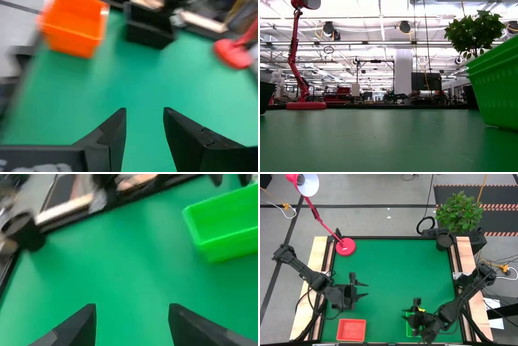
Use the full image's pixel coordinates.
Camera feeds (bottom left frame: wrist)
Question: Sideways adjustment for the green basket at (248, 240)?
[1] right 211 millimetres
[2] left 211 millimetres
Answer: [1] right 211 millimetres

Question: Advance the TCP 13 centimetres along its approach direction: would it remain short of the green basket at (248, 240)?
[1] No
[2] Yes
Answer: [2] Yes

